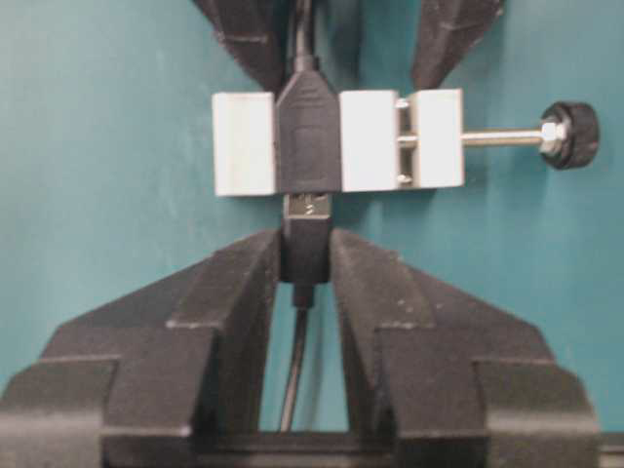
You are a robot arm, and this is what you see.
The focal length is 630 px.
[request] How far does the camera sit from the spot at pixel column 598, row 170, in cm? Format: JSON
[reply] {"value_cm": 18.7}
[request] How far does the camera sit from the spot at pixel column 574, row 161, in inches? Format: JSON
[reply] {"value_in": 6.4}
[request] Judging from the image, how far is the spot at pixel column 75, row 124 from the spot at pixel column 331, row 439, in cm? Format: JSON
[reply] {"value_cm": 12.3}
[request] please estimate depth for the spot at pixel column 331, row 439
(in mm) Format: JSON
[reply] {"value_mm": 73}
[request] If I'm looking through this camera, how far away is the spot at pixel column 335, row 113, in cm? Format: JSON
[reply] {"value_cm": 14.8}
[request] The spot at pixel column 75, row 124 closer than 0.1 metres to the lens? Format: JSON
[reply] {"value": false}
